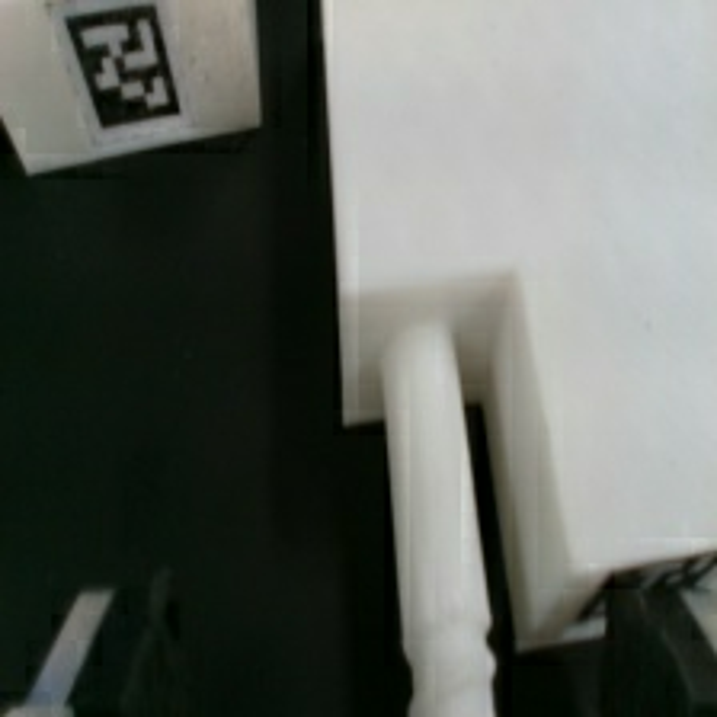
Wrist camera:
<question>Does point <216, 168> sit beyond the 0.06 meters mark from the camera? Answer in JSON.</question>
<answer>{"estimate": true}</answer>
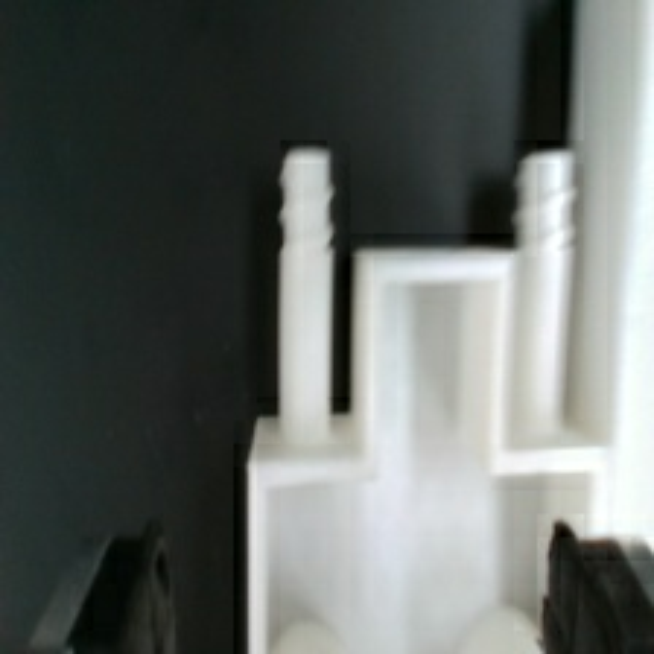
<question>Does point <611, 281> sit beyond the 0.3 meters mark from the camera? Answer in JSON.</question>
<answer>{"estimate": false}</answer>
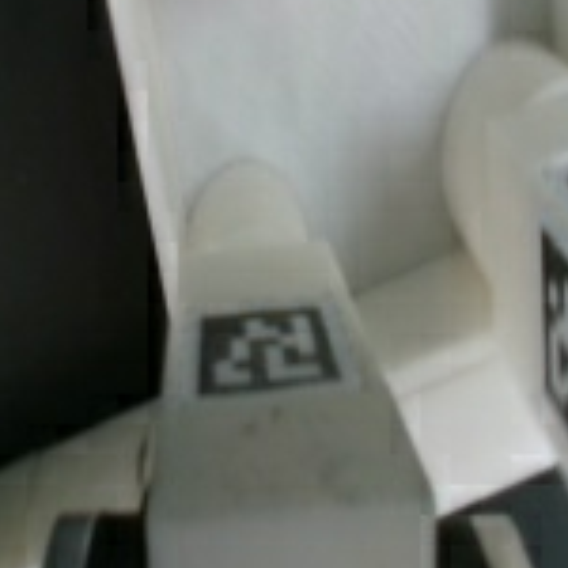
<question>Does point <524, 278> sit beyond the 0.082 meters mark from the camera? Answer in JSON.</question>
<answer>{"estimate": true}</answer>
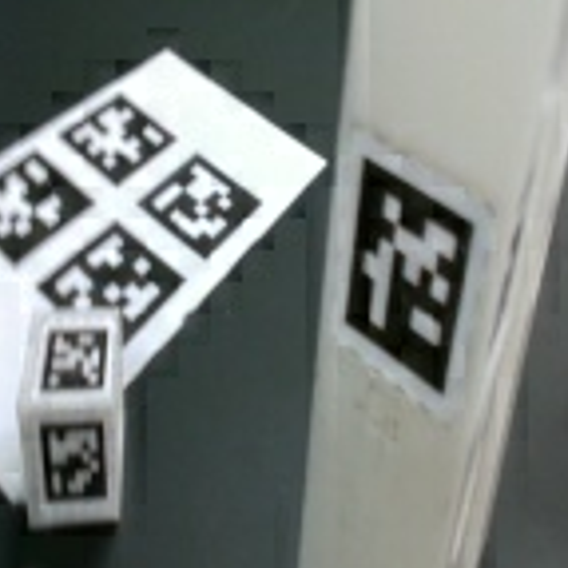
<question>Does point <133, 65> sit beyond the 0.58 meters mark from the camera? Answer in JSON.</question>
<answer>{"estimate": false}</answer>
